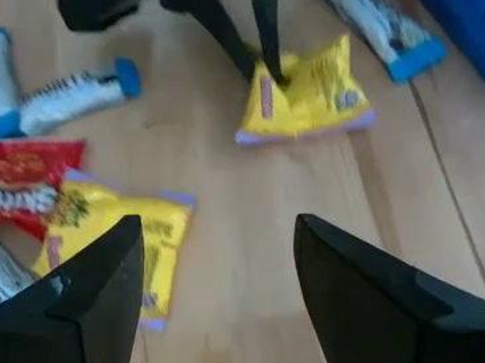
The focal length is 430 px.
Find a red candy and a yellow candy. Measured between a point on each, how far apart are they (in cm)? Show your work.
Red candy: pixel (11, 173), depth ≈ 26.0 cm
Yellow candy: pixel (321, 106), depth ≈ 24.0 cm
Difference across the image ≈ 18.6 cm
Depth difference = 26.0 − 24.0 = 2.0 cm
Straight-line distance = √(difference across the image² + depth difference²) = √(18.6² + 2.0²) = 18.7 cm
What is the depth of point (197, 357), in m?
0.220
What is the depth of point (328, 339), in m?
0.088
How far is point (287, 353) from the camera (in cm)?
21.5
